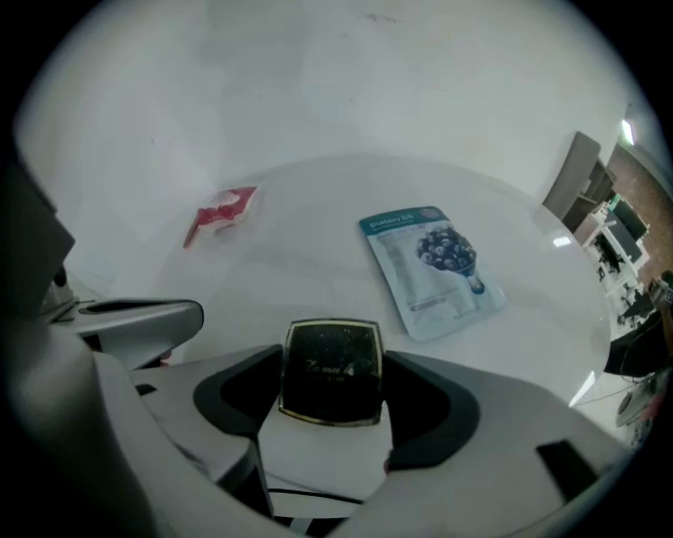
what is distance of the spot at (407,195) to the camera
In centimeters, please. Answer: Roughly 20.9 cm.
The spot at (369,183) to the spot at (306,355), how far? In centimeters, please. Answer: Roughly 25.7 cm.
Say which is more distant from the camera: the spot at (306,355) or the spot at (369,183). Answer: The spot at (369,183).
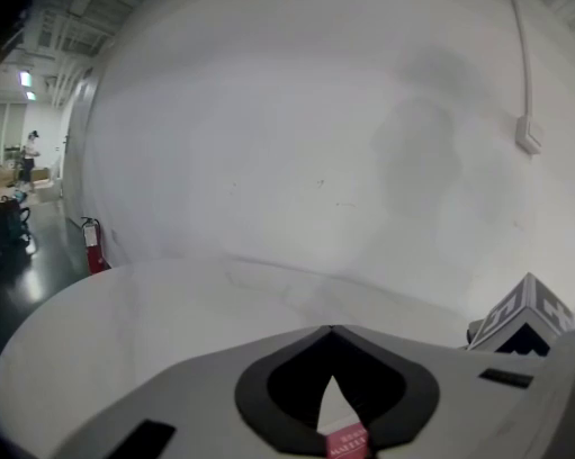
what is distance of the spot at (450,231) to the camera
In centimeters, please. Answer: Roughly 29.6 cm.
The spot at (246,233) to the spot at (355,316), how far? In centimeters, please. Answer: Roughly 34.9 cm.
Say which is more distant from the camera: the spot at (355,316) or the spot at (246,233). Answer: The spot at (246,233).
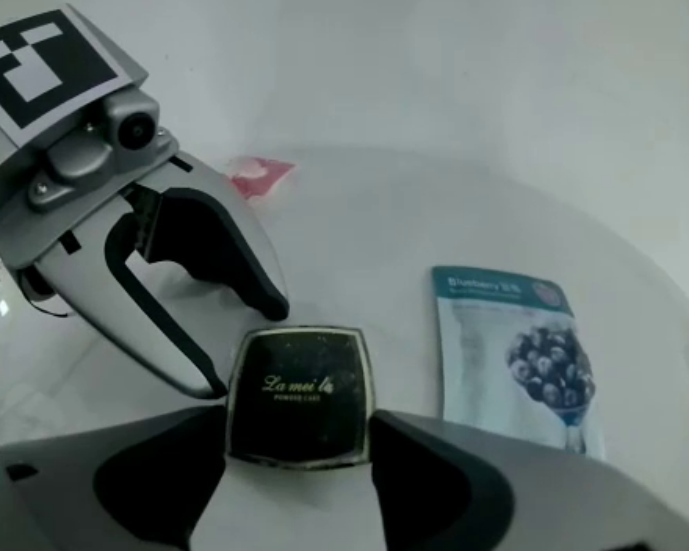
what is distance of the spot at (121,241) to the camera
In centimeters, please. Answer: Roughly 7.6 cm.
The spot at (143,172) to the spot at (487,392), how far? In centimeters, please. Answer: Roughly 20.6 cm.
Say which is more distant from the camera: the spot at (487,392) or the spot at (331,312). Answer: The spot at (331,312).
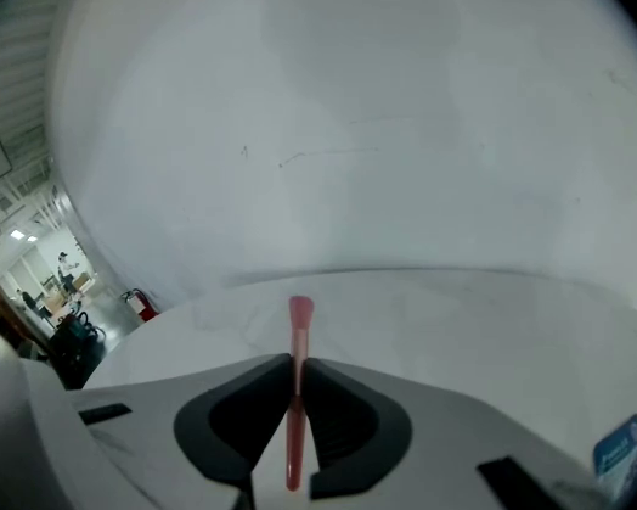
what is distance of the spot at (409,151) to the camera
In centimeters, please. Answer: Roughly 19.0 cm.
The spot at (156,205) to the spot at (216,216), how far? In centimeters, please. Answer: Roughly 25.4 cm.
Say which is more distant from the camera: the spot at (435,292) or the spot at (156,205). Answer: The spot at (156,205).
